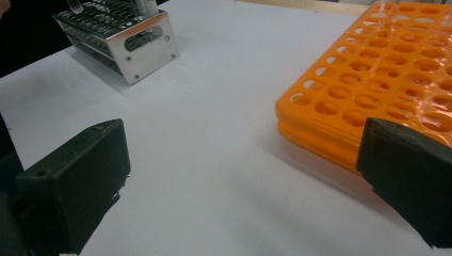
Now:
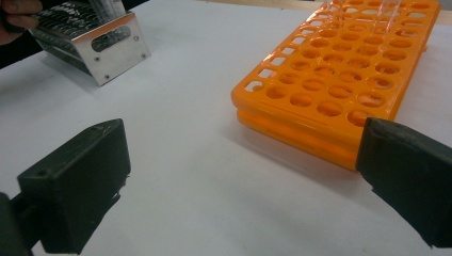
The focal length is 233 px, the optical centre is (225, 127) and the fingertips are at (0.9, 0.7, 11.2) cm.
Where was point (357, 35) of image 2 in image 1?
[413, 47]
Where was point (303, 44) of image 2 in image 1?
[350, 54]
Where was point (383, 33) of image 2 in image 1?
[443, 46]
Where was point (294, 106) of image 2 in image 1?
[348, 124]
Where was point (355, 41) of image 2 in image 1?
[411, 53]
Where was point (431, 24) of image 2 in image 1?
out of view
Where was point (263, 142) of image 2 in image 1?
[305, 157]
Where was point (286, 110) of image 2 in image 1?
[338, 128]
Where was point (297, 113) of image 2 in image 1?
[350, 132]
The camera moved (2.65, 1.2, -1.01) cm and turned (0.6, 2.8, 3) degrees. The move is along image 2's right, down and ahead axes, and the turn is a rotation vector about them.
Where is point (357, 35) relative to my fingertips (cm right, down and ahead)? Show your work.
Same point in image 1: (413, 47)
Lens distortion: small
Corrected for the turn = (413, 47) rotated by (-0.6, -2.8, -3) degrees = (390, 44)
Shift in x = 390 - 357 = 33 px
Pixels from centre = 390 - 225 = 165 px
Depth = (focal length * move right - pixels from centre * move ahead) / shift = (233 * 2.65 - 165 * (-1.01)) / 33 = (617.45 - (-166.65)) / 33 = 784.1 / 33 = 23.8 cm
Right of the camera ≈ 13.6 cm
Down from the camera ≈ -9.5 cm
From the fingertips = (right, down, depth) - fingertips = (13.6, -9.5, 23.8) - (0.9, 0.7, 11.2) = (12.7, -10.2, 12.6) cm
Between the fingers? no
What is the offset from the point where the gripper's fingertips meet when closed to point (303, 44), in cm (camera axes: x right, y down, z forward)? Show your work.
Same point in image 1: (350, 54)
Lens distortion: small
Corrected for the turn = (350, 54) rotated by (-0.6, -2.8, -3) degrees = (332, 52)
Shift in x = 332 - 303 = 29 px
Pixels from centre = 332 - 225 = 107 px
Depth = (focal length * move right - pixels from centre * move ahead) / shift = (233 * 2.65 - 107 * (-1.01)) / 29 = (617.45 - (-108.07)) / 29 = 725.52 / 29 = 25.0 cm
Right of the camera = (x - centre x) * depth / focal length = (303 - 225) * 25.0 / 233 = 8.4 cm
Down from the camera = (y - centre y) * depth / focal length = (44 - 127) * 25.0 / 233 = -8.9 cm
From the fingertips = (right, down, depth) - fingertips = (8.4, -8.9, 25.0) - (0.9, 0.7, 11.2) = (7.5, -9.6, 13.8) cm
Between the fingers? no
